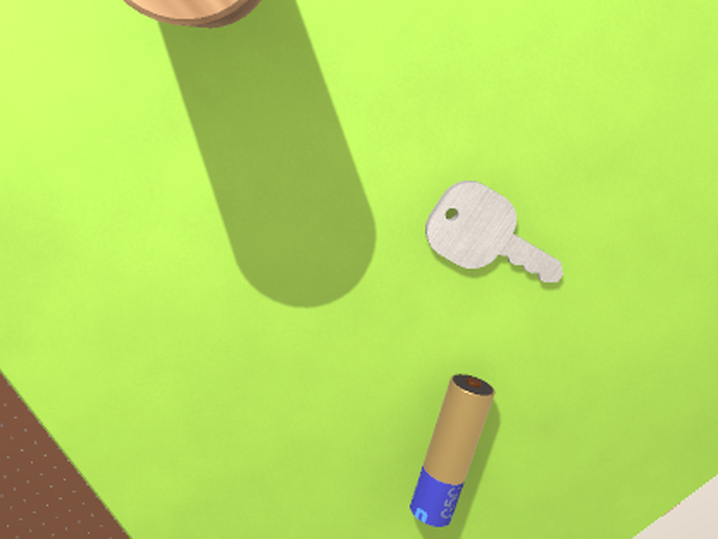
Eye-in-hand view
| the key at (484, 231) camera distance | 21.7 cm |
| the key at (484, 231) distance from the spot at (333, 83) | 6.4 cm |
| depth order the spot at (142, 455) vs the spot at (333, 83) - farther | The spot at (142, 455) |
| depth of the spot at (536, 126) | 21.2 cm |
| depth to the battery at (451, 450) | 22.8 cm |
| camera range to the spot at (148, 173) | 20.2 cm |
| range the spot at (536, 126) to the battery at (451, 450) | 10.3 cm |
